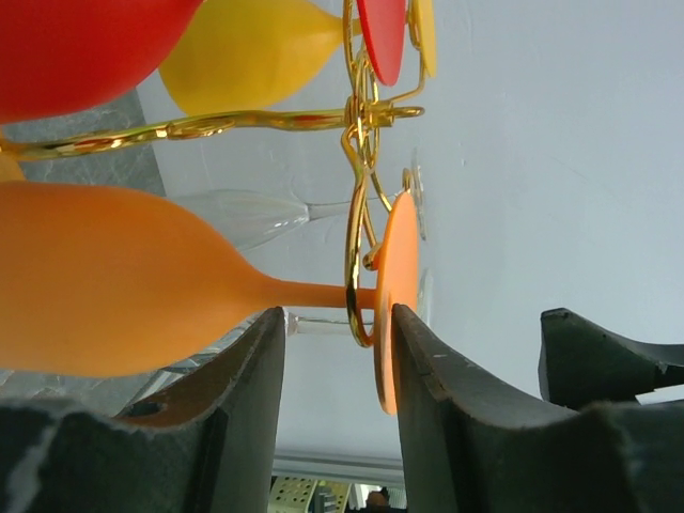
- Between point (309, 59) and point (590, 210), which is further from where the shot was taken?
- Point (590, 210)
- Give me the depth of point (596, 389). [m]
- About 0.259m
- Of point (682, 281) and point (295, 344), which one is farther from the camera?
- Point (295, 344)
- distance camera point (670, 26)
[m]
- About 0.434m
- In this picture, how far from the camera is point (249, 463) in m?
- About 0.085m
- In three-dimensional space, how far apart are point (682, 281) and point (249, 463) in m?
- About 0.606m
